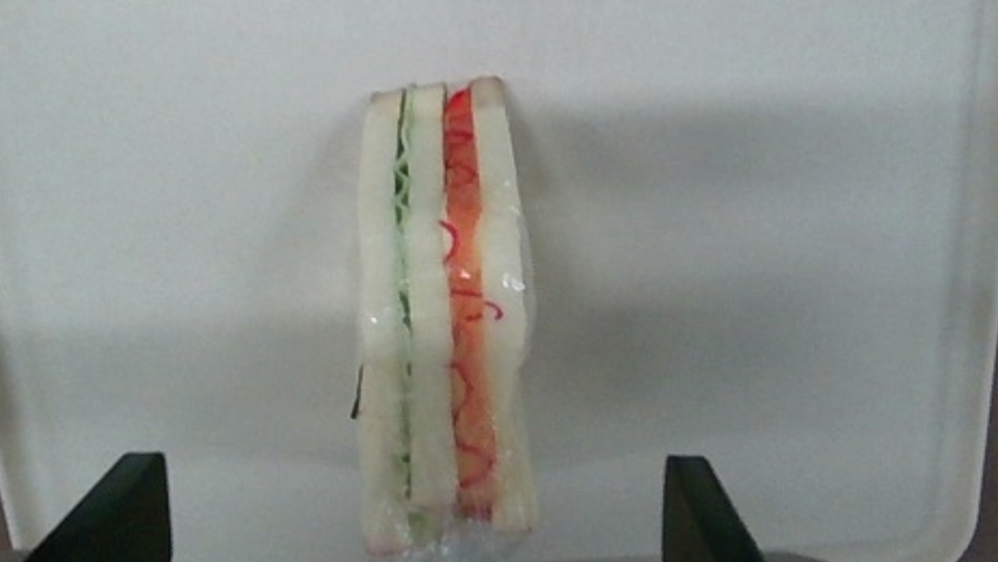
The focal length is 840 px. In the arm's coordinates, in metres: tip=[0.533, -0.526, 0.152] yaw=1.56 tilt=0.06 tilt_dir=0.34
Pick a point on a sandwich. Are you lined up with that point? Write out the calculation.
Sandwich: at (443, 327)
Going straight down, the gripper lands at: (435, 324)
Gap right in the image ≈ 0.003 m
Gap up in the image ≈ -0.001 m
Image right, in the arm's axes = (cos(yaw), sin(yaw)) = (cos(1.56), sin(1.56)) = (0.011, 1.000)
Image up, in the arm's axes = (-sin(yaw), cos(yaw)) = (-1.000, 0.011)
Move = gap right * image right + gap up * image up = 0.003 * (0.011, 1.000) + (-0.001) * (-1.000, 0.011) = (0.001, 0.003) m
New position = tip + move = (0.533, -0.526) + (0.001, 0.003) = (0.534, -0.523) m
Length of the move = sqrt(0.001^2 + 0.003^2) = 0.003 m
Lined up (within 0.02 m)? 0.003 < 0.02, so yes
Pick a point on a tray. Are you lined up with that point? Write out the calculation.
Tray: at (761, 230)
Going straight down, the gripper lands at: (435, 324)
Gap right in the image ≈ 0.119 m
Gap up in the image ≈ 0.005 m
Image right, in the arm's axes = (cos(yaw), sin(yaw)) = (cos(1.56), sin(1.56)) = (0.011, 1.000)
Image up, in the arm's axes = (-sin(yaw), cos(yaw)) = (-1.000, 0.011)
Move = gap right * image right + gap up * image up = 0.119 * (0.011, 1.000) + 0.005 * (-1.000, 0.011) = (-0.004, 0.119) m
New position = tip + move = (0.533, -0.526) + (-0.004, 0.119) = (0.529, -0.407) m
Length of the move = sqrt((-0.004)^2 + 0.119^2) = 0.119 m
Lined up (within 0.02 m)? 0.119 >= 0.02, so no
